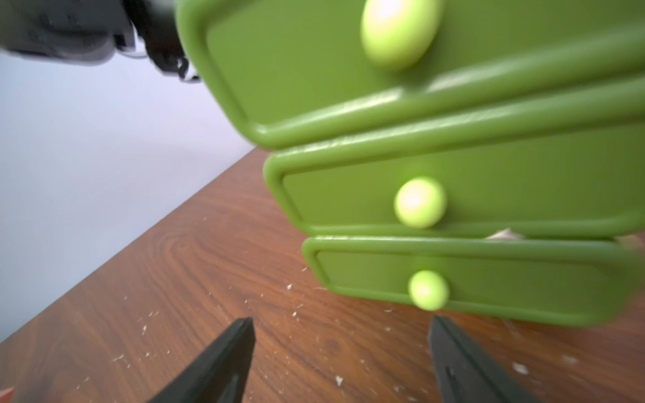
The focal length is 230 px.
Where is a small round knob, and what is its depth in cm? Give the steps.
Position in the image: (420, 200)
Edge pixels: (395, 208), (445, 197)
Apparent span = sqrt((445 - 395)**2 + (208 - 197)**2) = 51 px
Physical span ~ 2.3 cm
Distance from the camera = focal length * physical span / apparent span = 230 * 2.3 / 51 = 10.4 cm
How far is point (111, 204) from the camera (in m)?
0.504
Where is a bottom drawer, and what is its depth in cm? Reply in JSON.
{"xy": [567, 283], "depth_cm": 11.5}
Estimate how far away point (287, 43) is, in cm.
9.1
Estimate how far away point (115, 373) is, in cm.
24.7
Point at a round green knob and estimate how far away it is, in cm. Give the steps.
Position in the image: (399, 24)
Edge pixels: (361, 35), (435, 35)
Apparent span = 435 - 361 = 74 px
Physical span ~ 2.4 cm
Distance from the camera = focal length * physical span / apparent span = 230 * 2.4 / 74 = 7.5 cm
